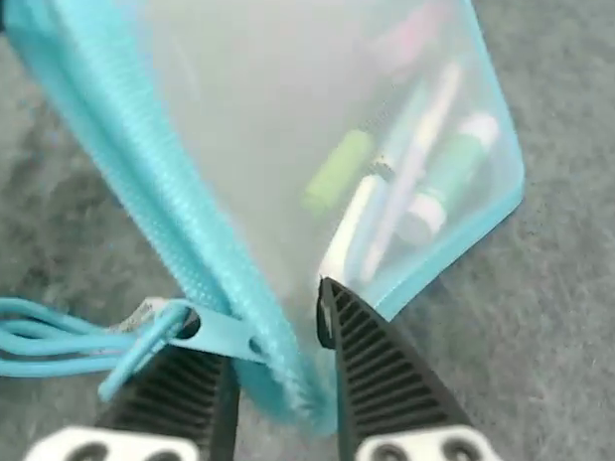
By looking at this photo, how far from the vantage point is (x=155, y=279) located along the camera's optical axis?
0.199 meters

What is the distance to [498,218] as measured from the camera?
0.744 feet

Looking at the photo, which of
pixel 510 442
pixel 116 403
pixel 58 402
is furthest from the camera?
pixel 510 442

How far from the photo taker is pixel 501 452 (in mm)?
216

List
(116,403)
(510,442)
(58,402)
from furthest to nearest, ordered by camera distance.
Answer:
1. (510,442)
2. (58,402)
3. (116,403)

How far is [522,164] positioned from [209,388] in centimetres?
20.8

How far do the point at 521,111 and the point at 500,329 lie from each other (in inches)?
4.62

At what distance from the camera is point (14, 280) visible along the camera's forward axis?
19.0 cm

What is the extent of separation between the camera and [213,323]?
0.317 feet

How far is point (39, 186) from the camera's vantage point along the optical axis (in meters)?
0.196

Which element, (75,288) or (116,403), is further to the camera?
(75,288)

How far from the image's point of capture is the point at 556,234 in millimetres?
236

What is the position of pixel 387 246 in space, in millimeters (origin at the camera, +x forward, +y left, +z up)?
(195, -35, -7)

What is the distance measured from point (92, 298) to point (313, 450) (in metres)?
0.117

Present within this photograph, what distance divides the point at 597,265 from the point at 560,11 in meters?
0.147

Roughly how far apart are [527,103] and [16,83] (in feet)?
0.823

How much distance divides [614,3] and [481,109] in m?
0.127

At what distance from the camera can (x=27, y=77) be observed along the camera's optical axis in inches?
7.86

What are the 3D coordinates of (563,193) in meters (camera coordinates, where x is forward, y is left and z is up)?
(0.239, -0.139, 0.020)

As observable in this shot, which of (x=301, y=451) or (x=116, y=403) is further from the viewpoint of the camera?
(x=301, y=451)

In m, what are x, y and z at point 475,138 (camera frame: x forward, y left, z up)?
(0.219, -0.083, 0.045)

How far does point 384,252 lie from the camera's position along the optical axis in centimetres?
19.4

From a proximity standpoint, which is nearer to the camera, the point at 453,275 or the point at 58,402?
the point at 58,402
